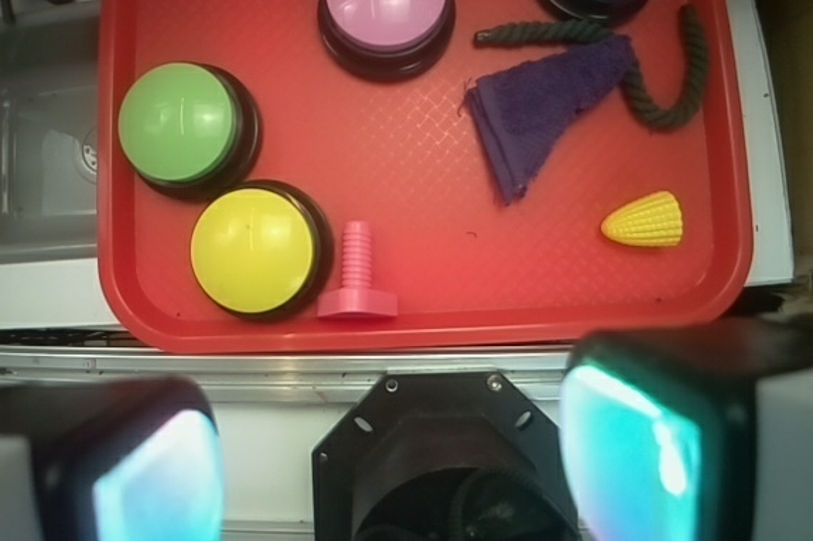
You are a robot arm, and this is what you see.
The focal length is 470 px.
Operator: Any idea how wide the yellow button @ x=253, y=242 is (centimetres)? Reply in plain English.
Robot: Width-wise, the yellow button @ x=253, y=242 comes in at 7.0 centimetres.
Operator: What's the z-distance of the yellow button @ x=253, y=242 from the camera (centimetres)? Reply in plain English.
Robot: The depth of the yellow button @ x=253, y=242 is 25.9 centimetres.
